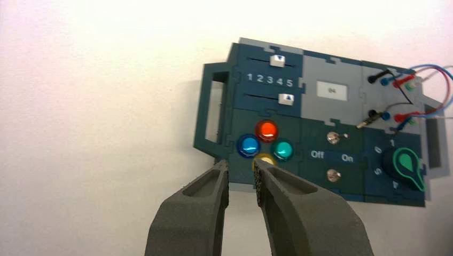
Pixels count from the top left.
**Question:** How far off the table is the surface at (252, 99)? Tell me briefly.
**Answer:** It's 0.09 m up.

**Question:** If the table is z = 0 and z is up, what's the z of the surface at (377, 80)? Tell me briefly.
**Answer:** It's 0.09 m up.

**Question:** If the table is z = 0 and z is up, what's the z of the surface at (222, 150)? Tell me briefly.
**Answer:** It's 0.09 m up.

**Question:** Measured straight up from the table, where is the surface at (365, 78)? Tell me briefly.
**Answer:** Its height is 0.09 m.

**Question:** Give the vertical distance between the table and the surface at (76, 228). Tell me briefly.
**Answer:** Its height is 0.00 m.

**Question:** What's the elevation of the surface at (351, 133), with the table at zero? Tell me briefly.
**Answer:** It's 0.09 m up.

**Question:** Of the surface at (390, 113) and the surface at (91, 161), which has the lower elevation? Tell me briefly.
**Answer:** It's the surface at (91, 161).

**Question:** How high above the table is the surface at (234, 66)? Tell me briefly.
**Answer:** Its height is 0.09 m.

